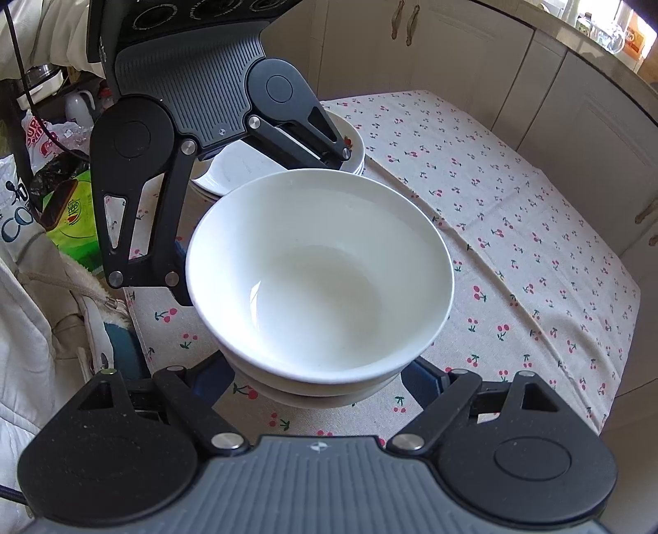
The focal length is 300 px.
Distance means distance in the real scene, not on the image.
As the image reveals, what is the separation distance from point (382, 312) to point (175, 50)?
16.2cm

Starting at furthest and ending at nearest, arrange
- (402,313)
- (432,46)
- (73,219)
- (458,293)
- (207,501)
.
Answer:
(432,46), (73,219), (458,293), (402,313), (207,501)

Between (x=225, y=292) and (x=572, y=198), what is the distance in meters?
0.792

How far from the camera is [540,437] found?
0.047m

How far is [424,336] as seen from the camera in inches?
3.97

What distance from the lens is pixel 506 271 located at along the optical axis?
0.274 m

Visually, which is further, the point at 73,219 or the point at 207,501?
the point at 73,219

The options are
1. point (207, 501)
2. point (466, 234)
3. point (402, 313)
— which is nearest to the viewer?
point (207, 501)

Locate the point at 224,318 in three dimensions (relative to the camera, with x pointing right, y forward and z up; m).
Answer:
(-0.038, 0.119, -0.015)

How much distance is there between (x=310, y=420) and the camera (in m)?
0.188

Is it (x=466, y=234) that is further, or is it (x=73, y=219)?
(x=73, y=219)

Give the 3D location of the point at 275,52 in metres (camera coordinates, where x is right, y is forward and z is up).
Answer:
(-0.212, 1.187, 1.129)

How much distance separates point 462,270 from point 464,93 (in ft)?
2.197

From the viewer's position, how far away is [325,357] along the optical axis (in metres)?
0.133

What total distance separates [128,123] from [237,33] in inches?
2.93

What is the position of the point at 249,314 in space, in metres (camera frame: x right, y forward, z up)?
(-0.032, 0.139, -0.015)

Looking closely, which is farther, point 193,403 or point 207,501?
point 193,403

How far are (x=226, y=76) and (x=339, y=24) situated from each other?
1.073 metres

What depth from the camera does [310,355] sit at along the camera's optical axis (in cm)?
13.3

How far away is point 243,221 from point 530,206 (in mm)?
393

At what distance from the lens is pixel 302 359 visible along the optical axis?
0.131 m

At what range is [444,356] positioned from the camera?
22.0 cm

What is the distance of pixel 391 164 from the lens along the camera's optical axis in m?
0.345
